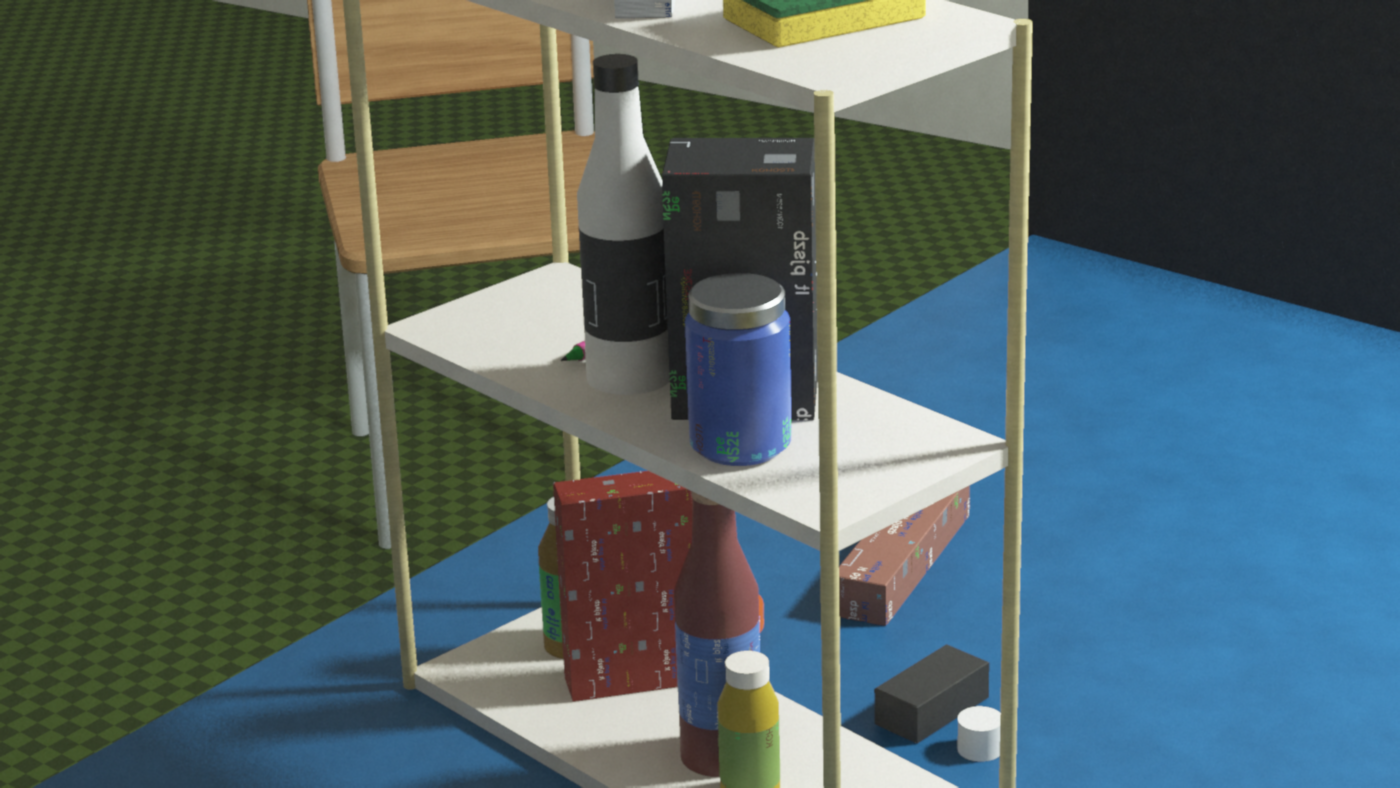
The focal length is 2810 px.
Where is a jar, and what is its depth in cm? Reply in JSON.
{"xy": [738, 369], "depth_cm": 179.5}
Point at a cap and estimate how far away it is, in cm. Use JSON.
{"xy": [979, 734], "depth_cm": 204.8}
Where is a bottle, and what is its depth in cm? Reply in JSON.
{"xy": [748, 725], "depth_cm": 195.4}
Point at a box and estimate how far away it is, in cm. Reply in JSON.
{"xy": [742, 232], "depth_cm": 183.3}
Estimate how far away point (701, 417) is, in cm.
182.2
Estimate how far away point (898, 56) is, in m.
1.672
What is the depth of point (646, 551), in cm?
208.2
